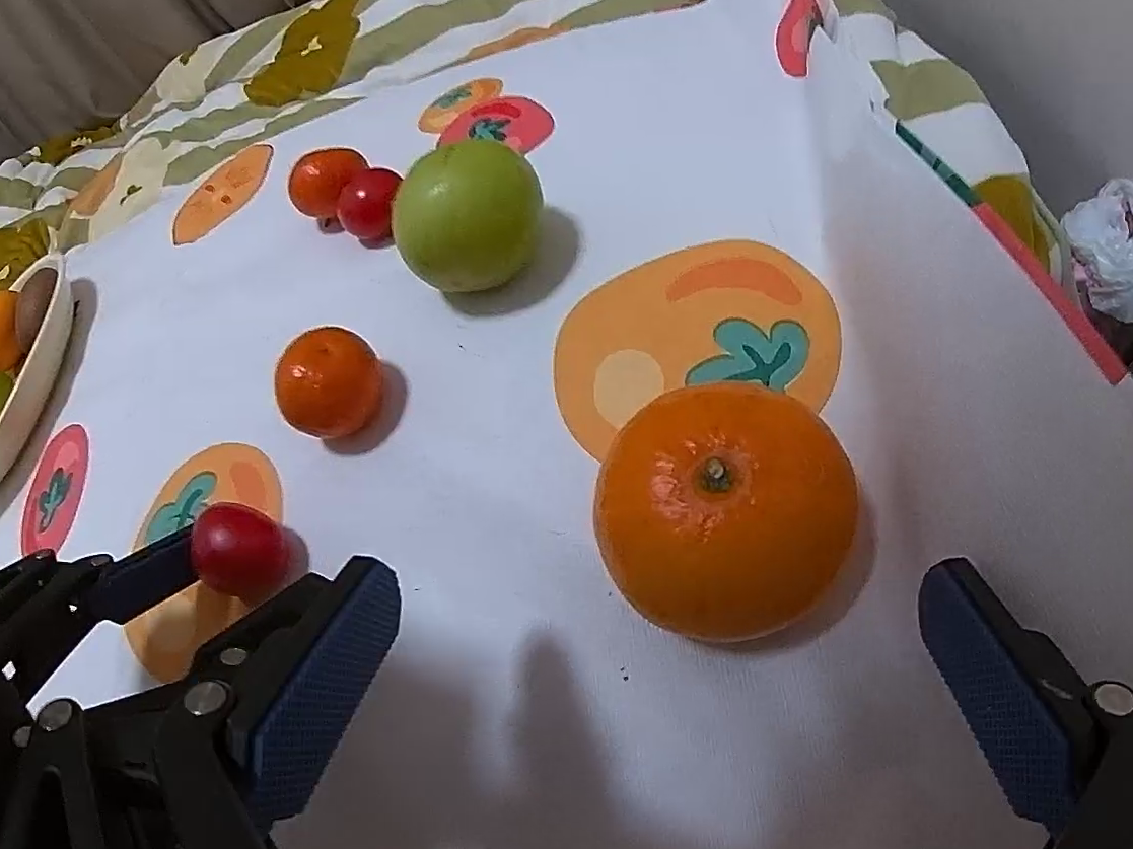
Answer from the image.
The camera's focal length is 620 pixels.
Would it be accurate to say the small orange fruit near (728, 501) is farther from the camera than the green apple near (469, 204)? no
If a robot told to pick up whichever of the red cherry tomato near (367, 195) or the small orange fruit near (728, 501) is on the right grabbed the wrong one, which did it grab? the red cherry tomato
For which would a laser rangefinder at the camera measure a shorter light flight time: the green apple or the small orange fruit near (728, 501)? the small orange fruit
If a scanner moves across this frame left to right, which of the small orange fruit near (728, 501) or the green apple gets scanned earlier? the green apple
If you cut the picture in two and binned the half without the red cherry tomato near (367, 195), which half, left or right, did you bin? right
